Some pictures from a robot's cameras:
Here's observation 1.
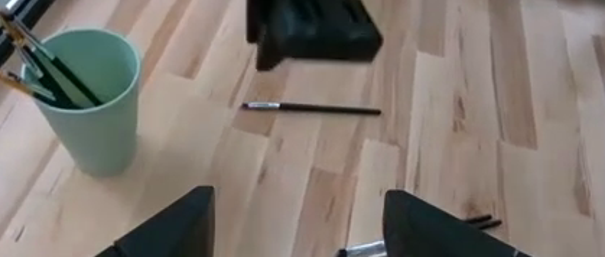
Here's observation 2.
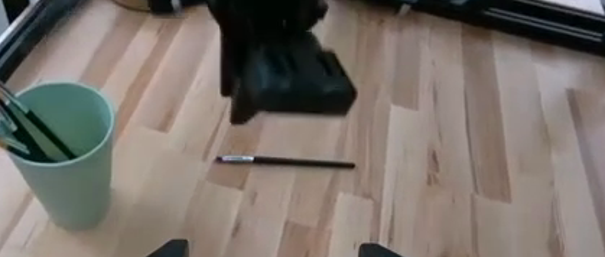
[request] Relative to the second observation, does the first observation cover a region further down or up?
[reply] down
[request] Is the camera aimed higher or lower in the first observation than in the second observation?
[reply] lower
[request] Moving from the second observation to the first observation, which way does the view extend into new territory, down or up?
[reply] down
